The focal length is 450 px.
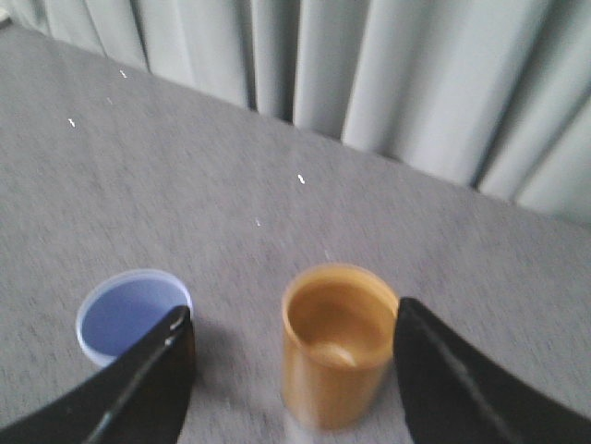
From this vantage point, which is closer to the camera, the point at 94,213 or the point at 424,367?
the point at 424,367

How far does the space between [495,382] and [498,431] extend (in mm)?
15

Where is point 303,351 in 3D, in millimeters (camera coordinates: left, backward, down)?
(-7, -286, 88)

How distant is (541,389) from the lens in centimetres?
41.3

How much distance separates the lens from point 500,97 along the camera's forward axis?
1.665ft

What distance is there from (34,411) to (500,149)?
0.558 m

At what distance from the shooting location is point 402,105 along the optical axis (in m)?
0.603

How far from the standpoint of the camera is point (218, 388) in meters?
0.399

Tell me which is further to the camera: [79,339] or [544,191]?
[544,191]

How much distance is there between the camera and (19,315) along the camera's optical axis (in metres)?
0.441

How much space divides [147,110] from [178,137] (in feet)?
0.279

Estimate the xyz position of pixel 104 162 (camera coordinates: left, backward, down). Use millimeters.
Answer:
(246, -600, -64)

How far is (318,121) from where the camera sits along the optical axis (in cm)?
67.5

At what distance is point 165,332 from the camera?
9.5 centimetres

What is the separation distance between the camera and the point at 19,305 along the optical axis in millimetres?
449

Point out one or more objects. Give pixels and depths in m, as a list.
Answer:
- blue cup (129,314): 0.366 m

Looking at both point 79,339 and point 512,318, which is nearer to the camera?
point 79,339

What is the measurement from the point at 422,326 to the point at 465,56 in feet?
1.575
